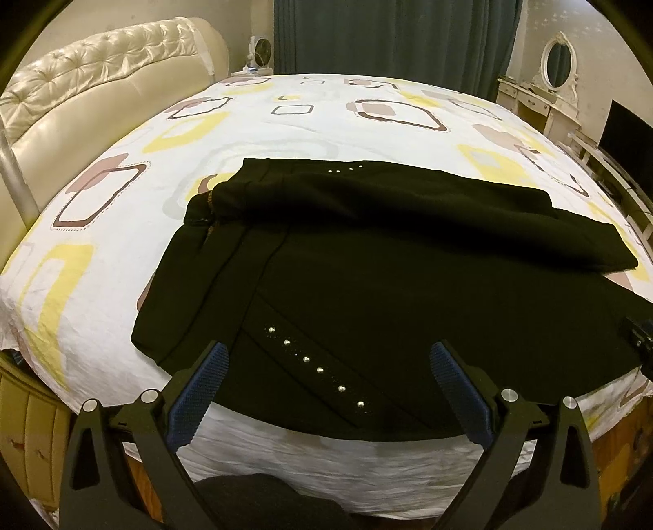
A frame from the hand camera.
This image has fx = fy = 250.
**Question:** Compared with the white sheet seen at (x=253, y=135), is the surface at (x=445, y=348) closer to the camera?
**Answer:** Yes.

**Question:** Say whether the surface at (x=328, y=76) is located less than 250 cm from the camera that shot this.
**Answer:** Yes.

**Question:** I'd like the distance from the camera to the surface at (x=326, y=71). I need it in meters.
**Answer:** Around 2.123 m.

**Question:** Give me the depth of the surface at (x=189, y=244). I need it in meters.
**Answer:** Around 0.224 m.

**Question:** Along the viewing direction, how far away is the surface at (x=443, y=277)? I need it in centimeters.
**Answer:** Around 20.2 cm.

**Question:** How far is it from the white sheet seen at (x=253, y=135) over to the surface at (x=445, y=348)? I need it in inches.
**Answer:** Around 20.0 in.

